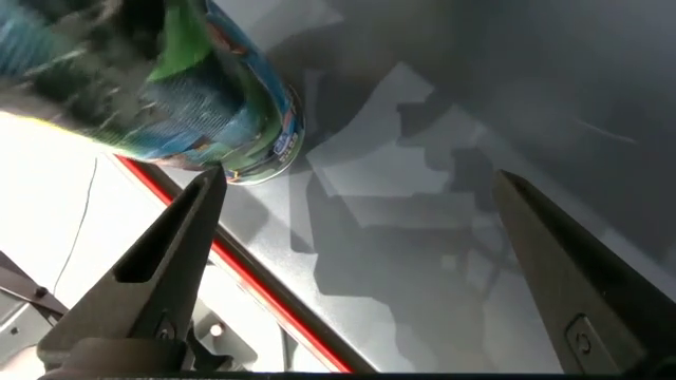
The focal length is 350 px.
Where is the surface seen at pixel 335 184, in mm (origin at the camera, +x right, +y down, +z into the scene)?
(0, -3, 215)

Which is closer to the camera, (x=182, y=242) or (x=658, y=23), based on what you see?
(x=182, y=242)

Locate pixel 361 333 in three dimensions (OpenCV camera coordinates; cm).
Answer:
(1.5, 8.5, 20.4)

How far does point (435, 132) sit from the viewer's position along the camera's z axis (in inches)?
8.49

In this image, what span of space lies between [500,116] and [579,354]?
0.17 metres

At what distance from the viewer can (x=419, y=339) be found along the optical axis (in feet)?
0.67

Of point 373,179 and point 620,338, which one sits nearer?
point 620,338

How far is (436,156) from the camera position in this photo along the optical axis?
21.4 centimetres

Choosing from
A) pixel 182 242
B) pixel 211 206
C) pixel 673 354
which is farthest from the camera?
pixel 211 206

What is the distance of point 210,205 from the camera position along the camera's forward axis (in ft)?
0.37

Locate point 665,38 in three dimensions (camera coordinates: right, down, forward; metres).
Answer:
(0.211, -0.097, 0.218)

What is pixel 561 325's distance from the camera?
0.279ft

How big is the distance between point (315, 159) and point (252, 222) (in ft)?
0.18

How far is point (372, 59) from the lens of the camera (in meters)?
0.22

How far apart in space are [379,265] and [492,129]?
4.35 inches

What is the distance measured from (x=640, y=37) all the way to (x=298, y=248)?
25.7 cm

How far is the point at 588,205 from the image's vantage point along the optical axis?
20.9 centimetres

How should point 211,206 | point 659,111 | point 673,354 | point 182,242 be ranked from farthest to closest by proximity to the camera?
point 659,111, point 211,206, point 182,242, point 673,354

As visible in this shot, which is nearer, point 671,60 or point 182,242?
point 182,242

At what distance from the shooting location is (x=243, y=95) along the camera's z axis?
0.401 feet

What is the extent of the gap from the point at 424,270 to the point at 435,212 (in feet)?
0.12

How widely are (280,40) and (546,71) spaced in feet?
0.57

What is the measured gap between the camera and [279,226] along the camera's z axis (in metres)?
0.21
